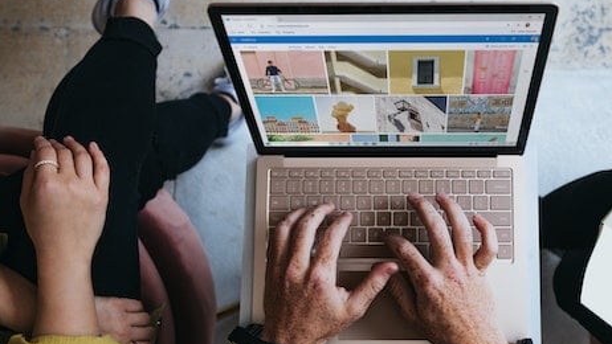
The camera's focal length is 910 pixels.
What's the biggest dimension of the laptop keyboard?
a) 86 centimetres b) 39 centimetres c) 27 centimetres d) 58 centimetres
Answer:
c
how far away is the laptop keyboard from the camera in this shot
a) 11 centimetres b) 23 centimetres c) 48 centimetres d) 101 centimetres
Answer:
d
